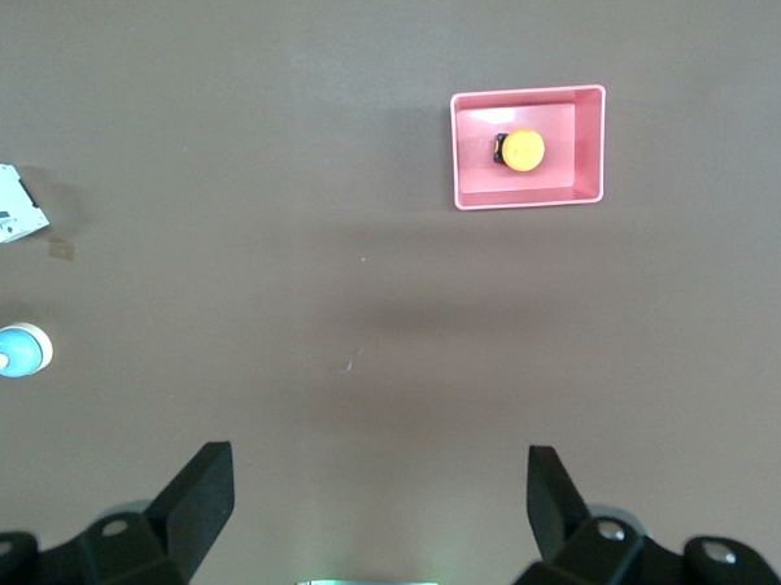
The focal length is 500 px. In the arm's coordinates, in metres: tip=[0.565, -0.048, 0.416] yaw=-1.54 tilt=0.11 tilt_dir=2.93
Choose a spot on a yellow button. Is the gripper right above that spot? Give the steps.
Yellow button: at (523, 149)
Where the gripper would land: (414, 246)
Error right in the image: about 0.103 m
Error up in the image: about 0.104 m
Image right, in the arm's axes = (cos(yaw), sin(yaw)) = (cos(-1.54), sin(-1.54)) = (0.031, -1.000)
Image up, in the arm's axes = (-sin(yaw), cos(yaw)) = (1.000, 0.031)
Move = error right * image right + error up * image up = 0.103 * (0.031, -1.000) + 0.104 * (1.000, 0.031) = (0.107, -0.100) m
Goal = tip + move = (0.565, -0.048) + (0.107, -0.100) = (0.672, -0.148) m
Length of the move = sqrt(0.107^2 + (-0.100)^2) = 0.146 m
Lined up (within 0.02 m)? 0.146 >= 0.02, so no
